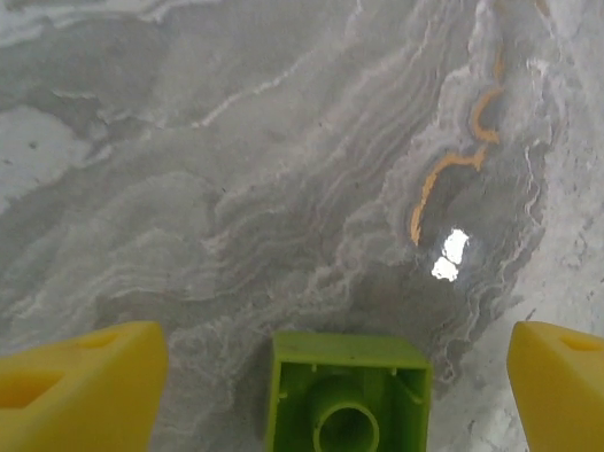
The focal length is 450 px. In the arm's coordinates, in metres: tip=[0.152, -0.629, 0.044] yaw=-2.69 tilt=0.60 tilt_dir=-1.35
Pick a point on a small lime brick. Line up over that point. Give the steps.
Small lime brick: pixel (348, 403)
Where the gripper would land: (336, 346)
Offset right in the picture ≈ 0.001 m
Offset up in the picture ≈ -0.009 m
Picture right, in the arm's axes = (cos(yaw), sin(yaw)) = (cos(-2.69), sin(-2.69)) = (-0.900, -0.436)
Picture up, in the arm's axes = (-sin(yaw), cos(yaw)) = (0.436, -0.900)
Move = offset right × picture right + offset up × picture up = 0.001 × (-0.900, -0.436) + (-0.009) × (0.436, -0.900) = (-0.005, 0.008) m
Target = tip + move = (0.152, -0.629) + (-0.005, 0.008) = (0.147, -0.621) m
Length of the move = √((-0.005)² + 0.008²) = 0.009 m
Lined up to begin with (within 0.02 m)? 0.009 < 0.02, so yes
